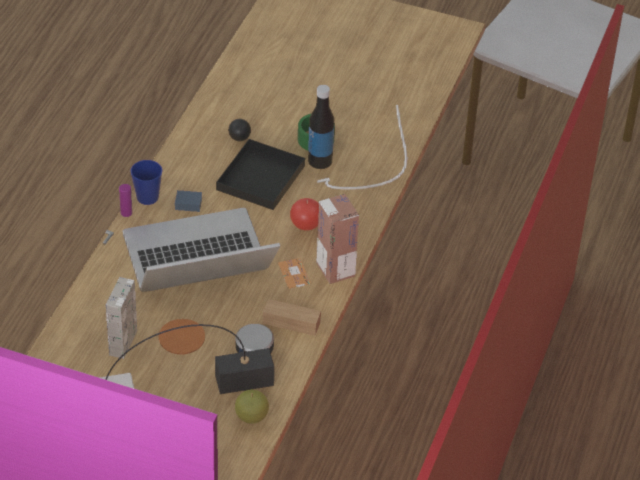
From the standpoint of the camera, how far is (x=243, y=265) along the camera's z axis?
13.838ft

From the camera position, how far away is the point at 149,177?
445.3cm

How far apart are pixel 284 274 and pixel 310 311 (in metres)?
0.166

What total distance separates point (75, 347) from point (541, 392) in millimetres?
1594

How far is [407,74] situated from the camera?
4.819 m

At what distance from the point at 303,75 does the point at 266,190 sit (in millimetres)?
446

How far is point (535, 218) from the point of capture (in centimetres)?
422.6

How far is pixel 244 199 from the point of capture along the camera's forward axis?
14.645ft

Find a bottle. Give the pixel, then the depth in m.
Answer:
(321, 131), 4.465 m

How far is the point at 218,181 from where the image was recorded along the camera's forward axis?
14.685 ft

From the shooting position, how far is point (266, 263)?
4251 mm

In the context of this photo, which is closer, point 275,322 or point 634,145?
point 275,322

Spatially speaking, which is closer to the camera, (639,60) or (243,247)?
(243,247)

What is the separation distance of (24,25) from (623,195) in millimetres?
2082

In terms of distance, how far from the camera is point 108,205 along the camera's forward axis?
5.670 meters

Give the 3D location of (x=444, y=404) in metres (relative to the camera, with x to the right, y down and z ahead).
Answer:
(0.344, 0.455, 5.152)

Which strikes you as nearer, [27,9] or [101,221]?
[101,221]

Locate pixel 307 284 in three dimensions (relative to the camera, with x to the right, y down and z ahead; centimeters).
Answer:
(-2.9, 10.2, 427.3)
